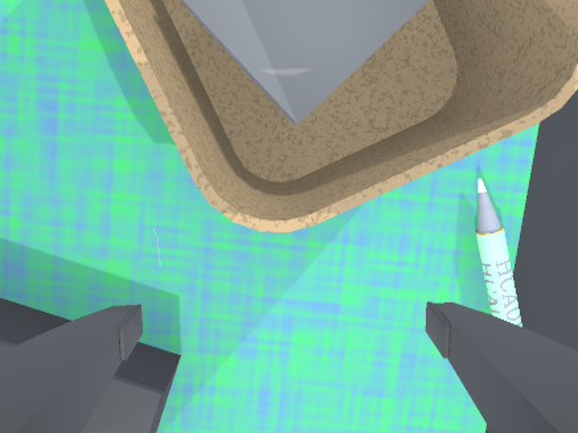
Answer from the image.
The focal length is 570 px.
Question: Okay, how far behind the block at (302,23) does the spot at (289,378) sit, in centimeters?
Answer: 7.1 cm

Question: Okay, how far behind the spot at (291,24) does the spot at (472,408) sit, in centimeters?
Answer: 7.3 cm

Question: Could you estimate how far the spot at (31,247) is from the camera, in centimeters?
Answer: 21.3 cm

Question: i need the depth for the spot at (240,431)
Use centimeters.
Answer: 22.5 cm

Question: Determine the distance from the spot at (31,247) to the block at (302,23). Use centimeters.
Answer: 13.3 cm

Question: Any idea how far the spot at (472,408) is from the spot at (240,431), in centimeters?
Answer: 9.1 cm

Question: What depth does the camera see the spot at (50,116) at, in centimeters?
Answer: 20.5 cm

